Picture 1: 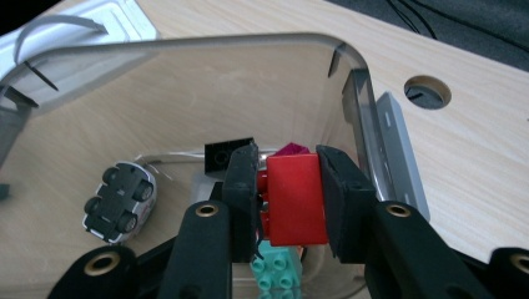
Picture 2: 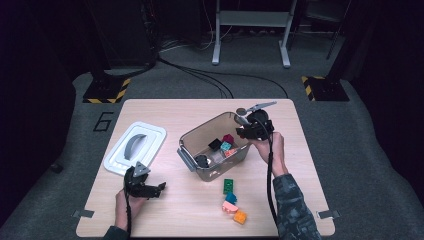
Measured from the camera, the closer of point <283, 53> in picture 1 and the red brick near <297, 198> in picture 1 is the red brick near <297, 198> in picture 1.
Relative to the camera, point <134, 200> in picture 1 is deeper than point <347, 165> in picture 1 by 0.135 m.
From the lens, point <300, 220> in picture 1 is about 0.095 m away.
